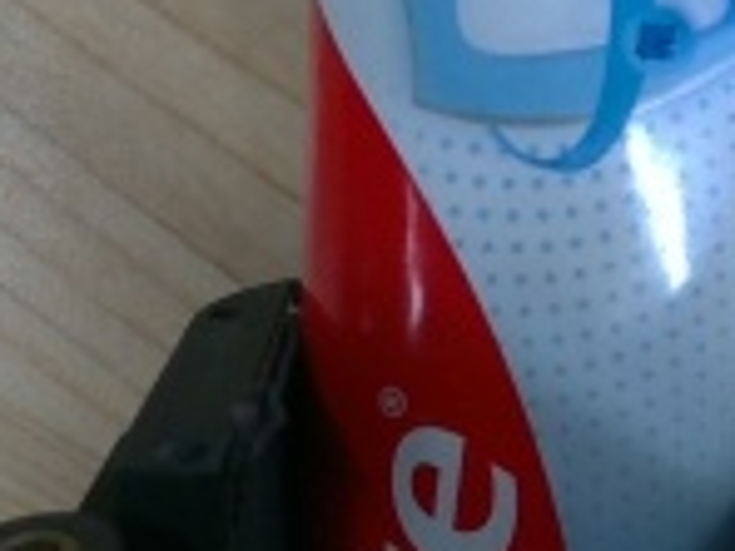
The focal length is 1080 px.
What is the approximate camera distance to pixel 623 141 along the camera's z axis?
0.063 meters

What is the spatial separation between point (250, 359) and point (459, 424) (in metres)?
0.018

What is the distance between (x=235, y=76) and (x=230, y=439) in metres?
0.045

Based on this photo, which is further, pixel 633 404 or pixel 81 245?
pixel 81 245

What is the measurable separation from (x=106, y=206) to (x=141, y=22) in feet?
0.060

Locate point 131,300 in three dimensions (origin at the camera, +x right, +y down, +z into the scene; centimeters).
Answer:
(-2.4, 0.3, 11.1)

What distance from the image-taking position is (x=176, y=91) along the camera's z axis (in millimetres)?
104

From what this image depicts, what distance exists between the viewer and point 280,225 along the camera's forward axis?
107 mm

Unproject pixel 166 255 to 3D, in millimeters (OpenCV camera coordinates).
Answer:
(-20, -2, 109)

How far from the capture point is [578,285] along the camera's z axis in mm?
65

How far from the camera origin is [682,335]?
0.218 feet

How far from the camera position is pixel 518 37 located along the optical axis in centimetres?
6.3

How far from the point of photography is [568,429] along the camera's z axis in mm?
67

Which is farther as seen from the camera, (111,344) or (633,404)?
(111,344)

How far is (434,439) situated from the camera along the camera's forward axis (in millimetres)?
69

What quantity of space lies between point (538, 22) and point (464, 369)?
0.85 inches

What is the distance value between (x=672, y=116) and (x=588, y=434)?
0.067ft

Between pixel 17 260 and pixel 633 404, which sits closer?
pixel 633 404

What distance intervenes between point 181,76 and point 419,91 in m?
0.044

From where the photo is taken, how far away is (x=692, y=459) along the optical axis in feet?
0.227

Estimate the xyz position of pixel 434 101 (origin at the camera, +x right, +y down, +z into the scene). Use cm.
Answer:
(0.4, -1.0, 6.5)
